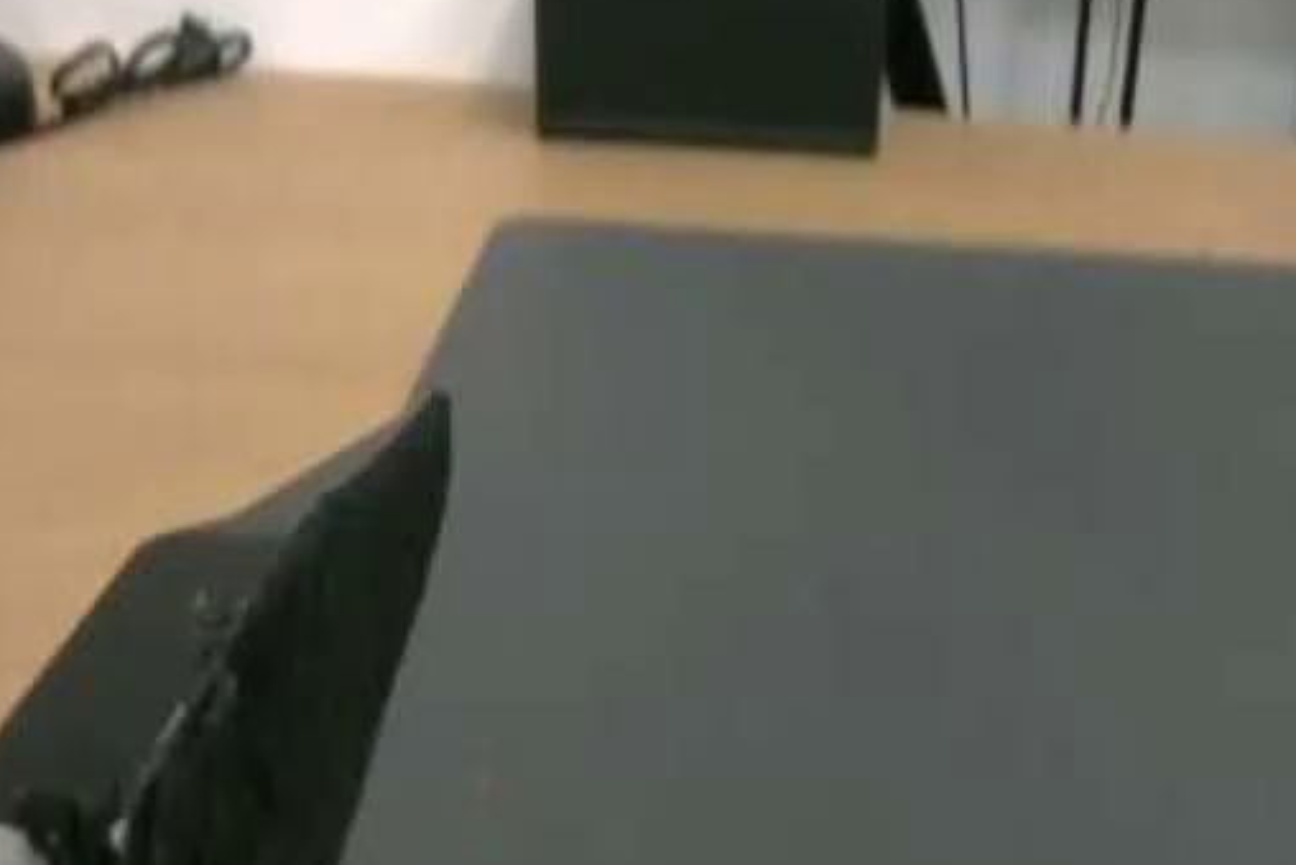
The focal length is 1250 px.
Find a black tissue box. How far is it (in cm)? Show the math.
Location: (705, 34)
Edges: (537, 14), (883, 33)
Size in pixels = √((883 - 537)² + (33 - 14)²) = 347 px
Real size ≈ 19.9 cm
Depth = focal length × real size / size in pixels = 1250 × 19.9 / 347 = 71.7 cm
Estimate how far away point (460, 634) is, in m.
0.34
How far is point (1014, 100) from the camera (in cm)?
315.6
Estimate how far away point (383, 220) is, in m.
0.60
